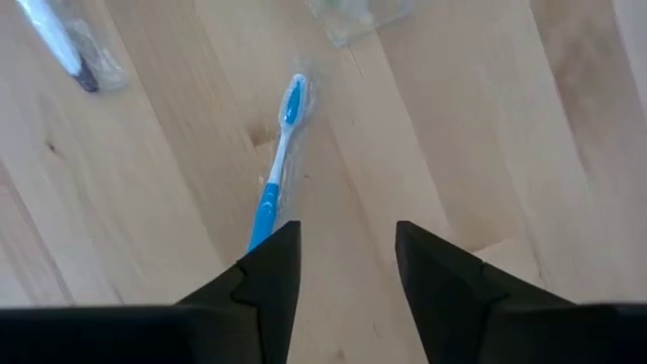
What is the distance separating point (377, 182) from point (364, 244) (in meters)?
0.040

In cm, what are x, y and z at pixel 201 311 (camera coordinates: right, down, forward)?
(-1.3, 1.5, 3.6)

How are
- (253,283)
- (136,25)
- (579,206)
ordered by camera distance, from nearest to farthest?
(253,283) < (136,25) < (579,206)

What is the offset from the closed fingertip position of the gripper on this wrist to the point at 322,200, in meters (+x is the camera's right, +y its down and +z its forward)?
(-0.010, -0.006, 0.094)

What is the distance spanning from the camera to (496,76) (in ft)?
0.661

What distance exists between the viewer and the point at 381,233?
0.679 feet

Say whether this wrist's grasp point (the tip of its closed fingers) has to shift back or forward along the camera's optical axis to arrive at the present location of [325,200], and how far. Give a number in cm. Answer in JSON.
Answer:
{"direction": "forward", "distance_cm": 9.4}

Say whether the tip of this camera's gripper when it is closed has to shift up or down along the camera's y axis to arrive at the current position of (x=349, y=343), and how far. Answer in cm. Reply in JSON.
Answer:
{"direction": "down", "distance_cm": 8.8}

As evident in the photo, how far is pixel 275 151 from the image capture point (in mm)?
199

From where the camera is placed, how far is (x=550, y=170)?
0.209 metres

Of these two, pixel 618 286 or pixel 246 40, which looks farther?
pixel 618 286

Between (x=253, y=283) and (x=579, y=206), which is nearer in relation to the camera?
(x=253, y=283)

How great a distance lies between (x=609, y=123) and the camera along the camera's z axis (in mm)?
208

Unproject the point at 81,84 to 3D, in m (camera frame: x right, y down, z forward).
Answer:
(-0.138, -0.055, 0.187)

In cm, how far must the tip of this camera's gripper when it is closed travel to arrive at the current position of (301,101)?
10.1

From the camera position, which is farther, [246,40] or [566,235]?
[566,235]

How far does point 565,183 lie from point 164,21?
0.876ft

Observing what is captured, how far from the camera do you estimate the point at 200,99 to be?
194 mm

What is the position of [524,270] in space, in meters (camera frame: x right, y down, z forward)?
(0.133, 0.060, 0.214)

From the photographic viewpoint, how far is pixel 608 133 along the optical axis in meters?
0.208

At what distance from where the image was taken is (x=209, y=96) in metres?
0.194

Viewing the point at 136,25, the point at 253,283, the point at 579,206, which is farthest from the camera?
the point at 579,206

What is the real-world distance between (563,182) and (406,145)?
10.6 centimetres

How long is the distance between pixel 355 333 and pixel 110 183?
7.03 inches

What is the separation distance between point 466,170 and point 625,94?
112 mm

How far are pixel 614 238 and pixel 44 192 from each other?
361 mm

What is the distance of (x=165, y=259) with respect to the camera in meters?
0.202
